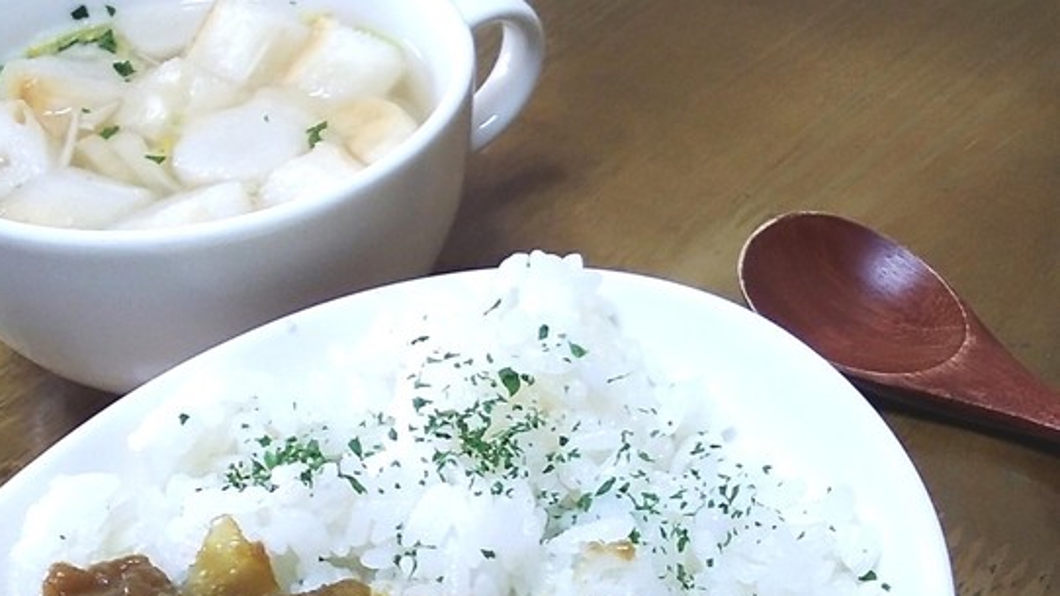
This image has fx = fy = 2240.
I'd like the distance from the camera to the wooden spoon.
A: 46.1 centimeters
B: 188.6 centimeters
C: 381.7 centimeters
D: 93.2 centimeters

A

Report the depth value at the mug handle at (509,55).
A: 48.9 centimeters
B: 235.6 centimeters
C: 107.3 centimeters

A

From the camera, how far is the point at (585,122)?
A: 53.5 centimeters
B: 77.3 centimeters

A

So how far is the wooden spoon at (890,323) from the mug handle at (509,55)?
A: 10.2 centimeters
B: 6.6 centimeters

A

What's the range from the camera to the white ceramic mug?
A: 42.0 centimeters
B: 85.1 centimeters

A

What distance is the point at (969,469) from the camera at?
A: 25.1 centimeters
B: 43.9 centimeters
C: 14.3 centimeters

B

Find the distance between the point at (744,440) and the camera.
A: 42.0 centimeters
B: 28.2 centimeters

A

the depth at the point at (861,510)?
A: 39.5 centimeters
B: 56.2 centimeters
C: 79.9 centimeters

A

